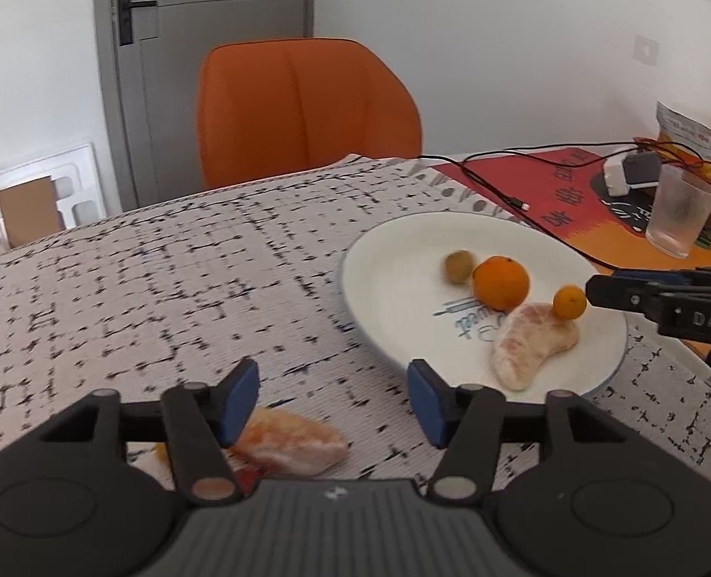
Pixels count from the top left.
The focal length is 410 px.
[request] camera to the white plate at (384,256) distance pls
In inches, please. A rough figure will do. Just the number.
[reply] 12
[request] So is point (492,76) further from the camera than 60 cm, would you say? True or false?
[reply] true
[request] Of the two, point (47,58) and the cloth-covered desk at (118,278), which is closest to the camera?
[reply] cloth-covered desk at (118,278)
